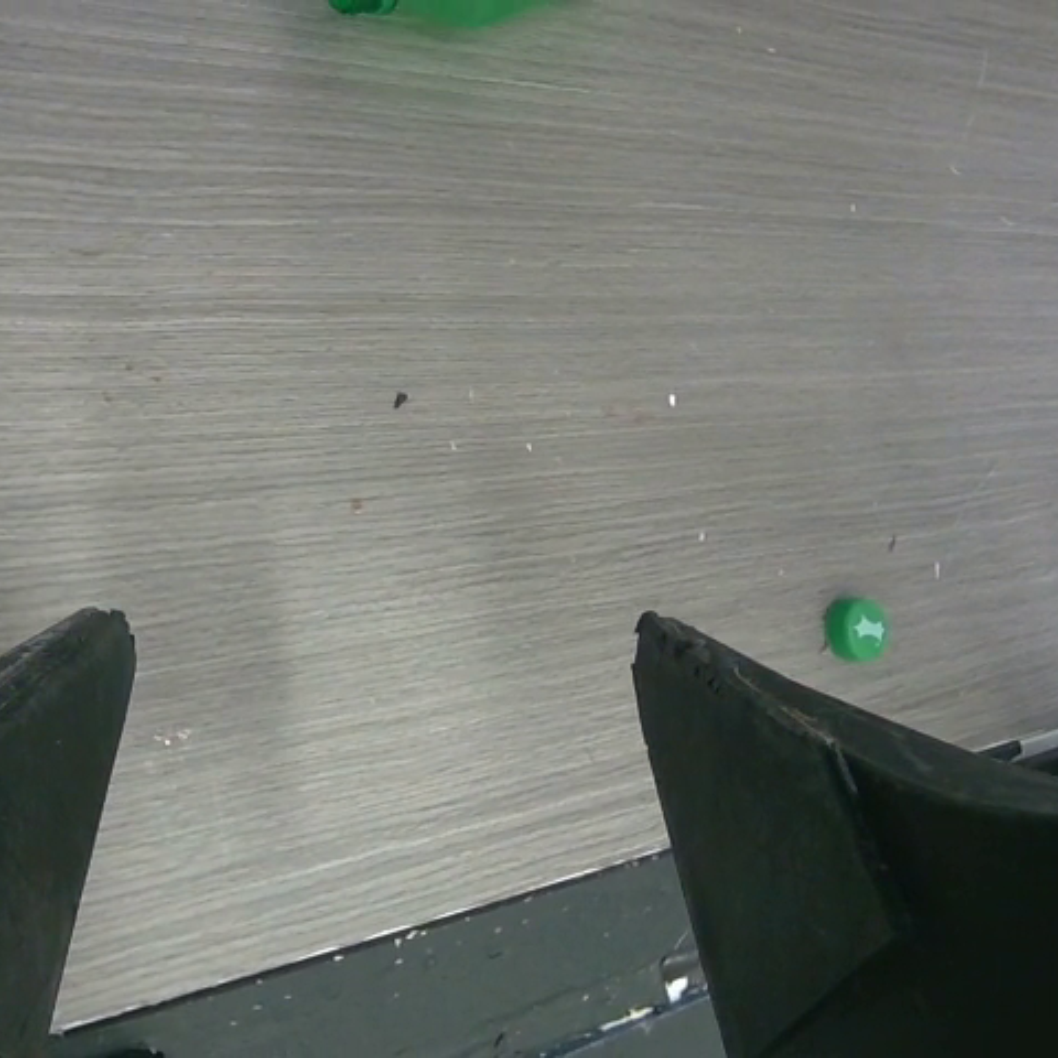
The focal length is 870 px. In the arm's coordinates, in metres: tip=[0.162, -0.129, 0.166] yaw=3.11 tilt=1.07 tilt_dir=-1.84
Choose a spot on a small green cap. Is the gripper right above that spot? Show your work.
Small green cap: at (856, 622)
Spot straight below the gripper: (200, 650)
Error right in the picture ~ 0.299 m
Error up in the picture ~ 0.012 m
Picture right, in the arm's axes = (cos(yaw), sin(yaw)) = (cos(3.11), sin(3.11)) = (-1.000, 0.032)
Picture up, in the arm's axes = (-sin(yaw), cos(yaw)) = (-0.032, -1.000)
Move = error right * picture right + error up * picture up = 0.299 * (-1.000, 0.032) + 0.012 * (-0.032, -1.000) = (-0.299, -0.002) m
Goal = tip + move = (0.162, -0.129) + (-0.299, -0.002) = (-0.137, -0.131) m
Distance to move = sqrt((-0.299)**2 + (-0.002)**2) = 0.299 m
Lined up (within 0.02 m)? 0.299 >= 0.02, so no
